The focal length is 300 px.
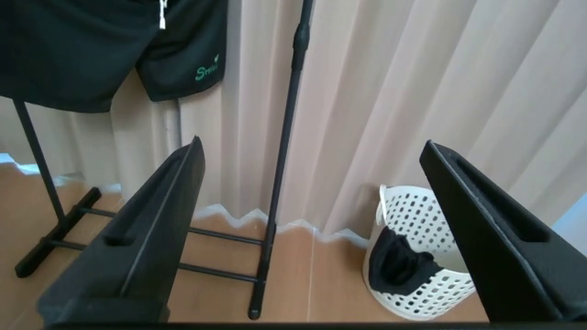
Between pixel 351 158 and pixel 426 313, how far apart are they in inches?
22.55

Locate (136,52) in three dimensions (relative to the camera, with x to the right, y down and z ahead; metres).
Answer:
(-0.352, -0.253, 0.658)

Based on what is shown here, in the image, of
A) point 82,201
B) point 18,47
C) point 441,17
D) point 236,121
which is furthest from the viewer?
point 82,201

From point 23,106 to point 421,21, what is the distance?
110.4cm

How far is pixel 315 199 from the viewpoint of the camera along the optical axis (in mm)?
1218

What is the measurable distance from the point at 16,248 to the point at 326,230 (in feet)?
3.655

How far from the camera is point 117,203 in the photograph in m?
1.232

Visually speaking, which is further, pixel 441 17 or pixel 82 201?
pixel 82 201

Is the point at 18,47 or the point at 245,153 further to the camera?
the point at 245,153

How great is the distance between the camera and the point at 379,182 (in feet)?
3.644

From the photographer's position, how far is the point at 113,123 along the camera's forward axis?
1.001 m

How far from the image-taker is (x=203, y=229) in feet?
3.880

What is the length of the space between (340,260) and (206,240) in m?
0.538

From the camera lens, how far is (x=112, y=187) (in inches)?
50.33

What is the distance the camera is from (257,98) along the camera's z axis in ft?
3.154

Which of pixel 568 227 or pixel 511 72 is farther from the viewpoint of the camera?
pixel 568 227

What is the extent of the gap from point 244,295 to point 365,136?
0.673 meters

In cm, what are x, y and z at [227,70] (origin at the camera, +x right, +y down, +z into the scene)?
(-20.1, -29.1, 90.0)

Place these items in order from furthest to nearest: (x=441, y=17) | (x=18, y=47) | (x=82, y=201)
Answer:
(x=82, y=201)
(x=441, y=17)
(x=18, y=47)

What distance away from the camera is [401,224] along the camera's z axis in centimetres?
120.6

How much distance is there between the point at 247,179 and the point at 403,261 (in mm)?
616

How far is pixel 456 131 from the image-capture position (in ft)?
3.089

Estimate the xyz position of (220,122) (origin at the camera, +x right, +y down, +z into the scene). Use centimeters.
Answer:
(-25.6, -15.3, 104.7)
